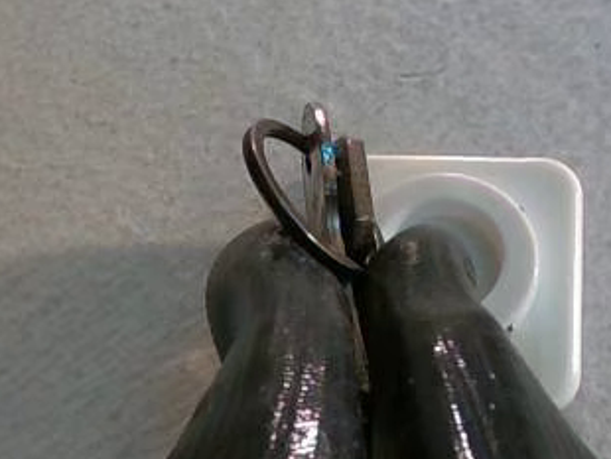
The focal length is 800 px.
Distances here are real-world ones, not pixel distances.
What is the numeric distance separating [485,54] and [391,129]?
0.023m

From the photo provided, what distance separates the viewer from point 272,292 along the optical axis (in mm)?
88

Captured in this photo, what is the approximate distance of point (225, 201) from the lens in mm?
150

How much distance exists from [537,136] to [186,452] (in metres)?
0.097

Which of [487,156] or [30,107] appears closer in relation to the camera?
[487,156]

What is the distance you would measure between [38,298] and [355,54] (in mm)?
78

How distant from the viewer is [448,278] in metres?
0.090

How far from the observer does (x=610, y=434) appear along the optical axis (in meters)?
0.118

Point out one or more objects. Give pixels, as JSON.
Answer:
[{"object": "key ring", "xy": [292, 172]}]

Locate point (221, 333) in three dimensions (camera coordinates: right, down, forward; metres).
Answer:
(-0.010, 0.013, 0.096)

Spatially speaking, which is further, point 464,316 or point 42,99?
point 42,99

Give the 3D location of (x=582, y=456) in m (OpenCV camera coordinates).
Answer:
(0.023, 0.019, 0.067)

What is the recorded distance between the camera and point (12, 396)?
143 millimetres

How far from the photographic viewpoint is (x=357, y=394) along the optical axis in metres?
0.077

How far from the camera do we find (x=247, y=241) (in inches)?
4.30

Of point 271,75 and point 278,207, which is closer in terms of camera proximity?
point 278,207

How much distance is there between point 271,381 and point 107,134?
0.105 meters

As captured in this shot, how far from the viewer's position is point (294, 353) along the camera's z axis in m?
0.075
